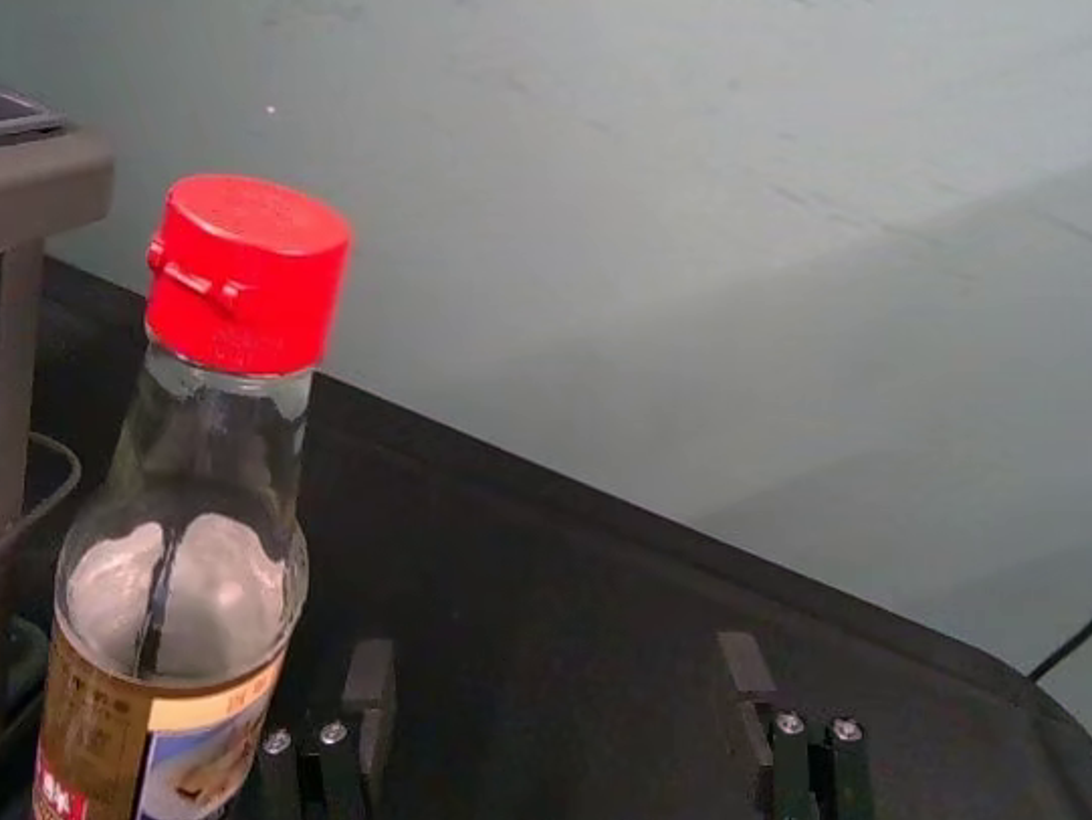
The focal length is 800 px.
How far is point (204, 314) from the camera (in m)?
0.12
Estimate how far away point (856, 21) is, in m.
0.56
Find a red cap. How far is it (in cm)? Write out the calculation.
Position in the image: (247, 255)
Endpoints: (150, 250), (335, 301)
Size in the image = sqrt((335 - 150)**2 + (301 - 250)**2) = 192 px
Actual size ~ 2.8 cm
Distance = focal length * actual size / size in the image = 800 * 2.8 / 192 = 11.7 cm
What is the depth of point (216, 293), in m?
0.12
